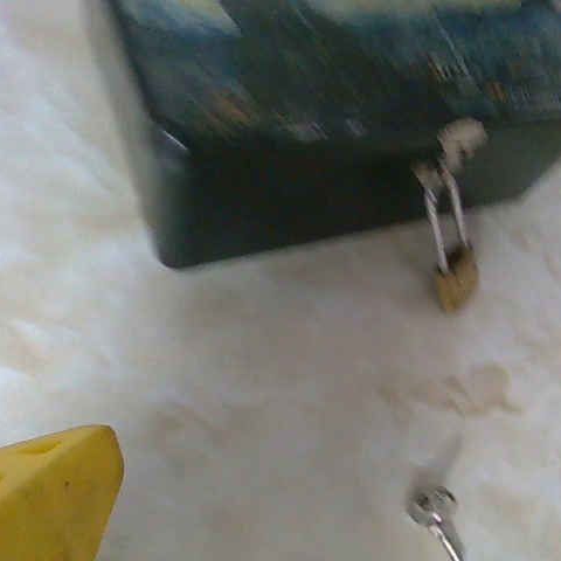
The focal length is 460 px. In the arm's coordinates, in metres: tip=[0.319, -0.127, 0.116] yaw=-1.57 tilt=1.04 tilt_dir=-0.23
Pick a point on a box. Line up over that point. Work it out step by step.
Box: at (353, 129)
Where the gripper would land: (251, 501)
Error right in the image ~ 0.006 m
Error up in the image ~ 0.112 m
Image right, in the arm's axes = (cos(yaw), sin(yaw)) = (cos(-1.57), sin(-1.57)) = (0.001, -1.000)
Image up, in the arm's axes = (-sin(yaw), cos(yaw)) = (1.000, 0.001)
Move = error right * image right + error up * image up = 0.006 * (0.001, -1.000) + 0.112 * (1.000, 0.001) = (0.112, -0.006) m
Target = tip + move = (0.319, -0.127) + (0.112, -0.006) = (0.431, -0.133) m
Length of the move = sqrt(0.112**2 + (-0.006)**2) = 0.112 m
Lined up before the move (within 0.02 m)? 0.112 >= 0.02, so no
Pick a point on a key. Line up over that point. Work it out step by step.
Key: at (437, 514)
Where the gripper would land: (251, 501)
Error right in the image ~ 0.080 m
Error up in the image ~ -0.002 m
Image right, in the arm's axes = (cos(yaw), sin(yaw)) = (cos(-1.57), sin(-1.57)) = (0.001, -1.000)
Image up, in the arm's axes = (-sin(yaw), cos(yaw)) = (1.000, 0.001)
Move = error right * image right + error up * image up = 0.080 * (0.001, -1.000) + (-0.002) * (1.000, 0.001) = (-0.002, -0.080) m
Target = tip + move = (0.319, -0.127) + (-0.002, -0.080) = (0.317, -0.207) m
Length of the move = sqrt((-0.002)**2 + (-0.080)**2) = 0.080 m
Lined up before the move (within 0.02 m)? 0.080 >= 0.02, so no
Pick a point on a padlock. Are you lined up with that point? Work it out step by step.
Padlock: at (455, 281)
Where the gripper would land: (251, 501)
Error right in the image ~ 0.085 m
Error up in the image ~ 0.102 m
Image right, in the arm's axes = (cos(yaw), sin(yaw)) = (cos(-1.57), sin(-1.57)) = (0.001, -1.000)
Image up, in the arm's axes = (-sin(yaw), cos(yaw)) = (1.000, 0.001)
Move = error right * image right + error up * image up = 0.085 * (0.001, -1.000) + 0.102 * (1.000, 0.001) = (0.102, -0.085) m
Target = tip + move = (0.319, -0.127) + (0.102, -0.085) = (0.421, -0.212) m
Length of the move = sqrt(0.102**2 + (-0.085)**2) = 0.133 m
Lined up (within 0.02 m)? 0.133 >= 0.02, so no
